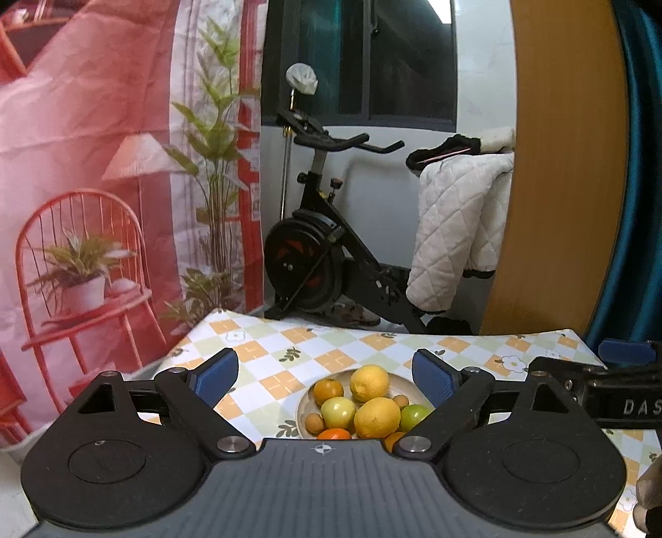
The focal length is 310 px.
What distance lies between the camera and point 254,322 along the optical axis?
2.129 ft

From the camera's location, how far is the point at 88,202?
61.8 centimetres

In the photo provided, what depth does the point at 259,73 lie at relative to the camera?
0.951 meters

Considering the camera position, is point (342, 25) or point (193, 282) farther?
point (342, 25)

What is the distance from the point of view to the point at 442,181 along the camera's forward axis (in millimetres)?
891

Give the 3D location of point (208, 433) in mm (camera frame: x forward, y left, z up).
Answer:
(61, 26, -35)

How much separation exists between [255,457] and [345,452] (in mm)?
18

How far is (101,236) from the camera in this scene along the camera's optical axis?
2.232 feet

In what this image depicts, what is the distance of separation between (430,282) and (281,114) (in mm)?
900

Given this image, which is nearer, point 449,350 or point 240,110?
point 449,350

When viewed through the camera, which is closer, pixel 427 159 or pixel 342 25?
pixel 427 159

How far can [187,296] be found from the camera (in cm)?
99.1

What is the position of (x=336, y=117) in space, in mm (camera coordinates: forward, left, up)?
(1554, -71, 909)

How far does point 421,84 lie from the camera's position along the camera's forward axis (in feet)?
4.062

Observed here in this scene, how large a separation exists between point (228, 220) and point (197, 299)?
0.978ft

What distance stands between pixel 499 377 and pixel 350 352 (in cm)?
28.6

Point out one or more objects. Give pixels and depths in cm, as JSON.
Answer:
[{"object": "black exercise bike", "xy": [327, 257], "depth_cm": 136.1}, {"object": "white quilted blanket", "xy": [455, 232], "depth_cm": 84.7}, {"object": "red printed backdrop", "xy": [91, 166], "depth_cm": 59.4}, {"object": "checkered flower-print tablecloth", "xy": [286, 344], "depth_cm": 58.2}, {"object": "wooden panel", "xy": [563, 174], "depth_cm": 53.4}]

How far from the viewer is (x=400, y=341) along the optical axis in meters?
0.600
